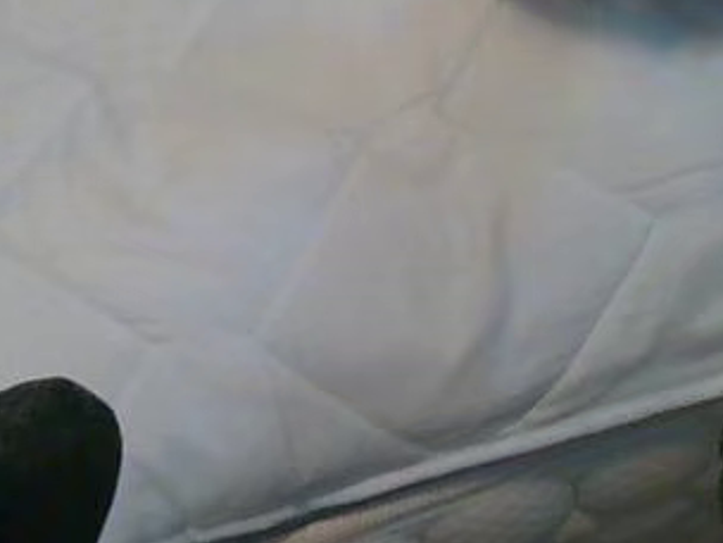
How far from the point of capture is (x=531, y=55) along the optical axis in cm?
38.6

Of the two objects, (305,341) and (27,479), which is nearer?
(27,479)

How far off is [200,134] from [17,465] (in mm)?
316

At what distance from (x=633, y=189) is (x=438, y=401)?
0.11m

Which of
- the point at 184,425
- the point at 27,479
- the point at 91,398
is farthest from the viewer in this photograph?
the point at 184,425

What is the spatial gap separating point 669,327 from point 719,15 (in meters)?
0.12

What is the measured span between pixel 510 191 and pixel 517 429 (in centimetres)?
8.9

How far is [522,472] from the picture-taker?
0.38m

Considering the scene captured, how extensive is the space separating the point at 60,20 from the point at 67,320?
0.15 metres

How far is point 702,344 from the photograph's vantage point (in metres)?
0.36

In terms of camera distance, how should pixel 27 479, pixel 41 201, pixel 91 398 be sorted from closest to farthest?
pixel 27 479
pixel 91 398
pixel 41 201

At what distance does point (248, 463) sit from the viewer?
0.34 m

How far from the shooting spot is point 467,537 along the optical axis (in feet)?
1.29

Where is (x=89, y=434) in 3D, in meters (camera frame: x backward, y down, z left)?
(-0.092, 0.016, 0.026)

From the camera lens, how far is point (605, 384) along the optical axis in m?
0.36

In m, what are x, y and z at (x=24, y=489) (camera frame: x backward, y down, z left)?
(-0.075, 0.017, 0.027)

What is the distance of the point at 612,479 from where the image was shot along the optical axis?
0.40 meters

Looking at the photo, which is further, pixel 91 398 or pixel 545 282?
pixel 545 282

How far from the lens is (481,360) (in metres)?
0.35

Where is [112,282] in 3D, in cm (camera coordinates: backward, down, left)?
(-35.7, 0.4, 9.2)

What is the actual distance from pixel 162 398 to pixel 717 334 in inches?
8.04

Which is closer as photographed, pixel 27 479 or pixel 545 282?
pixel 27 479

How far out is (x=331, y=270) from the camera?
1.168 ft
